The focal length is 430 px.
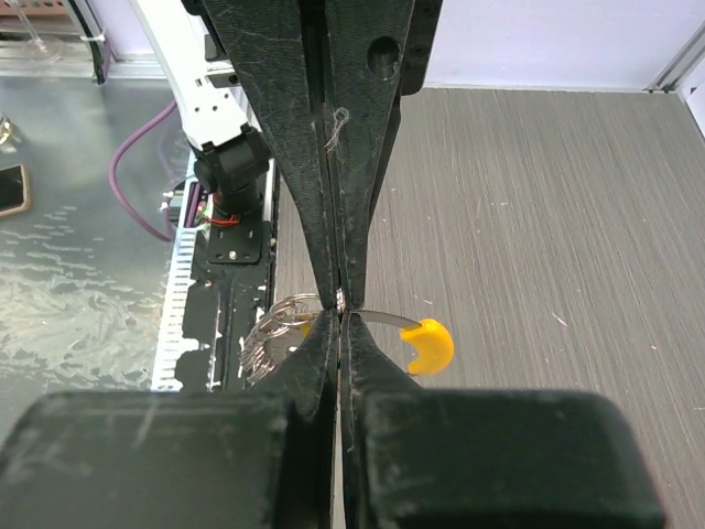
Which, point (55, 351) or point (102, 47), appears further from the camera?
point (102, 47)

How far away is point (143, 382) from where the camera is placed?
0.50 m

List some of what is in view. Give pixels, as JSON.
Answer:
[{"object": "rings", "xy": [270, 336]}]

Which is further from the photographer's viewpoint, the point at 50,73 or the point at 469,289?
the point at 50,73

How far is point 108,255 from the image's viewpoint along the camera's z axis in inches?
22.51

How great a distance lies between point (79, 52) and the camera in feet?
2.40

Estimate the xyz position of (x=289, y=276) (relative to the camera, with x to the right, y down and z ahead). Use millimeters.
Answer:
(-76, 9, 573)

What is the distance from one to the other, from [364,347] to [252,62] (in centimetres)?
7.2

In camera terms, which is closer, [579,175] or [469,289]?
[469,289]

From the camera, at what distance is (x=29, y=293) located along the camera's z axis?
542 mm

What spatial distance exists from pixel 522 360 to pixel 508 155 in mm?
332

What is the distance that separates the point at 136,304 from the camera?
54.3 cm

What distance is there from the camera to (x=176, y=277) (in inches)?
22.12

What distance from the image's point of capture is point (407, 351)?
21.06 inches

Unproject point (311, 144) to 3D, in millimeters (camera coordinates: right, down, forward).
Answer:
(-9, -32, 113)

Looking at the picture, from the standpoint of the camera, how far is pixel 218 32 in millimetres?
94

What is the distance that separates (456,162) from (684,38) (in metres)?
0.47

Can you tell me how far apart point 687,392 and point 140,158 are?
0.81m
